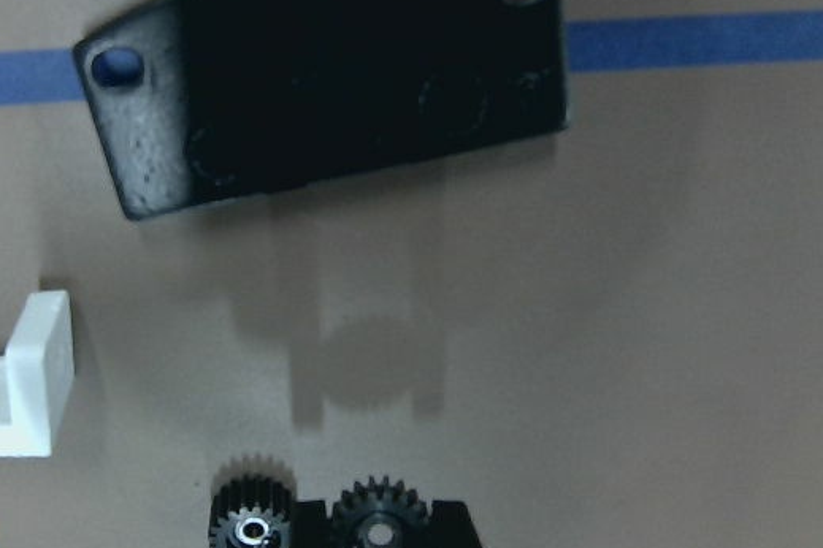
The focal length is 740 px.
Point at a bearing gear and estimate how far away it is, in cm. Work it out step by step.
Pixel: (378, 518)
Endpoints: (332, 536), (428, 536)
Size in the image = 428 − 332 = 96 px
Physical size ≈ 1.9 cm
Depth = focal length × physical size ÷ size in the image = 740 × 1.9 ÷ 96 = 14.6 cm
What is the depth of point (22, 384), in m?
0.139
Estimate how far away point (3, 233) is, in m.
0.154
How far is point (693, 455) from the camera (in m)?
0.190
